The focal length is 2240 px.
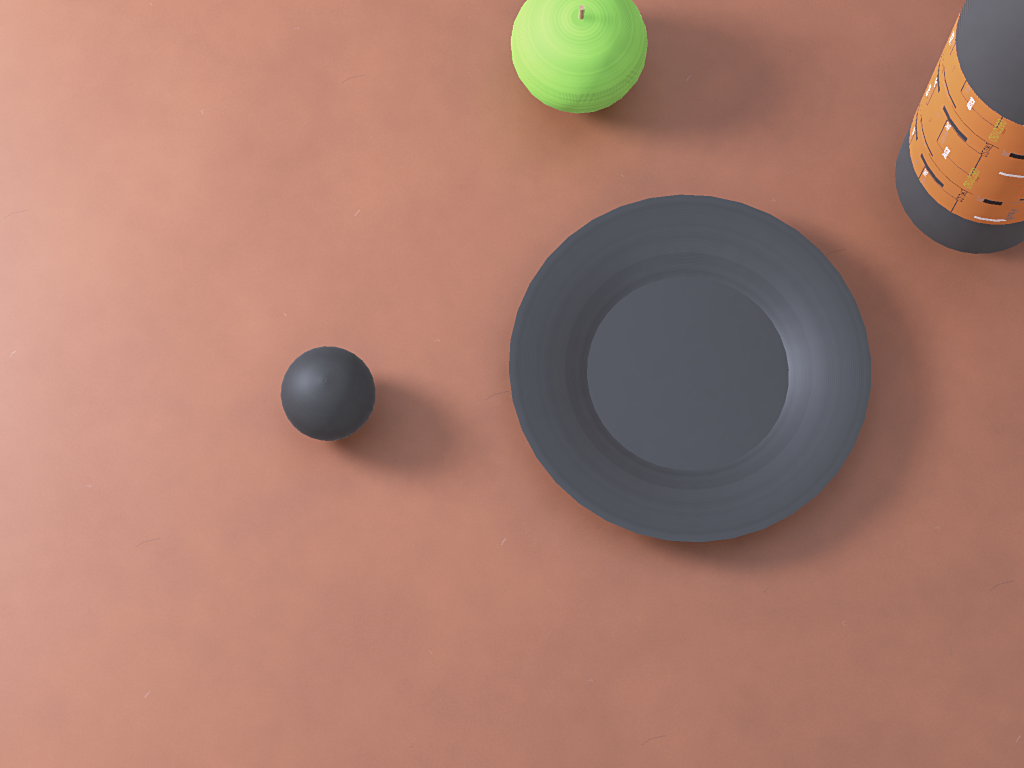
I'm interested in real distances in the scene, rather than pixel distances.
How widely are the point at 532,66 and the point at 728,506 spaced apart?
22.1 centimetres

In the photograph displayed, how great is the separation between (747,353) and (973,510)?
0.410 feet

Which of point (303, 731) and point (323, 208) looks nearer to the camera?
point (303, 731)

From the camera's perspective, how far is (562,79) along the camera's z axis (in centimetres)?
102.6

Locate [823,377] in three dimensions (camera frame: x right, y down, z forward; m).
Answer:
(0.142, -0.003, 1.024)

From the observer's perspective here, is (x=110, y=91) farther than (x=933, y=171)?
Yes

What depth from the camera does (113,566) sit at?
39.76 inches

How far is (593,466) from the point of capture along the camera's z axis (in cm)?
101.1

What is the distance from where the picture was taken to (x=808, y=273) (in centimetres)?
103.4

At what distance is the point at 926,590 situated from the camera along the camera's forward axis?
39.66 inches

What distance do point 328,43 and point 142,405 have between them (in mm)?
199

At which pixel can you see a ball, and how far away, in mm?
[328, 393], 989 mm

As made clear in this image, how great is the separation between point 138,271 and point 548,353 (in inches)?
7.75

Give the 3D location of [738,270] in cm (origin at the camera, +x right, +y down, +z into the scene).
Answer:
(10.5, -5.3, 104.1)

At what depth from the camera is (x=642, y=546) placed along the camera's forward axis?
101.3 centimetres

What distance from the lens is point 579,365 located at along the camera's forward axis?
1.030 m

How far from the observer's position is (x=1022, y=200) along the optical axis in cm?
98.4

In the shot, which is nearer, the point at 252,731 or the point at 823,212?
the point at 252,731
